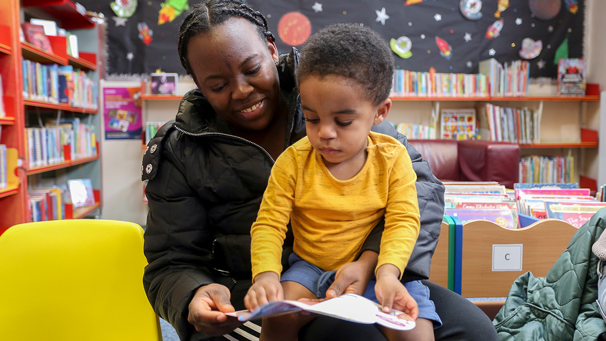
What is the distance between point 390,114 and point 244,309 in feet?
12.5

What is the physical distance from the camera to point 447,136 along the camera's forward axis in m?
4.49

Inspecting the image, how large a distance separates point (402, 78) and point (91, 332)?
3726 mm

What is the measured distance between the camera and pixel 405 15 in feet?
14.6

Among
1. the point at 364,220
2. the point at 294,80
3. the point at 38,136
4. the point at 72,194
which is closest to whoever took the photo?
the point at 364,220

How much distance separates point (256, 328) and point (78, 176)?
3.97 m

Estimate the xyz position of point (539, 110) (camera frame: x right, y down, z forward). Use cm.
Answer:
(243, -62, 435)

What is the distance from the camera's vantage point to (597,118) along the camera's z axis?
4370mm

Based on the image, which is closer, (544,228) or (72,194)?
(544,228)

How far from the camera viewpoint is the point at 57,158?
11.3 feet

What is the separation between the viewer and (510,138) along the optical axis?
4281 millimetres

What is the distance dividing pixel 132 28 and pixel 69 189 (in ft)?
5.59

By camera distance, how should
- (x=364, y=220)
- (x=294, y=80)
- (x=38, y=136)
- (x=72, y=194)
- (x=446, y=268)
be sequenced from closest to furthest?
(x=364, y=220)
(x=294, y=80)
(x=446, y=268)
(x=38, y=136)
(x=72, y=194)

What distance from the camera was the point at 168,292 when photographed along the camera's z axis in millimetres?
963

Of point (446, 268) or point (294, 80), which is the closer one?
point (294, 80)

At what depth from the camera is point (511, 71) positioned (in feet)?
13.9

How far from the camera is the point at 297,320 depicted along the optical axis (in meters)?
0.83

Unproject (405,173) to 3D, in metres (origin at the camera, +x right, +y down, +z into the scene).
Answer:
(0.22, 0.01, 0.91)

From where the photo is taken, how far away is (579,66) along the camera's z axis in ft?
14.2

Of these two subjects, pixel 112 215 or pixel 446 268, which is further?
pixel 112 215

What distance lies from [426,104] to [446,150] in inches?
33.0

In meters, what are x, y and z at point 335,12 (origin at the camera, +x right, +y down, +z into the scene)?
(0.34, -1.66, 4.44)

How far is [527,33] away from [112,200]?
4720 mm
